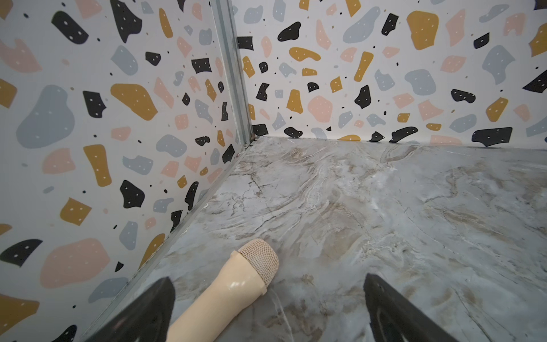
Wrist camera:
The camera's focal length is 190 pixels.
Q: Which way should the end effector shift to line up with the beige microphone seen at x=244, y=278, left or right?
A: left
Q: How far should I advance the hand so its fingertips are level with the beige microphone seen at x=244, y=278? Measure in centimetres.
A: 5.4
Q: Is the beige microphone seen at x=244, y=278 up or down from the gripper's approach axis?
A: down
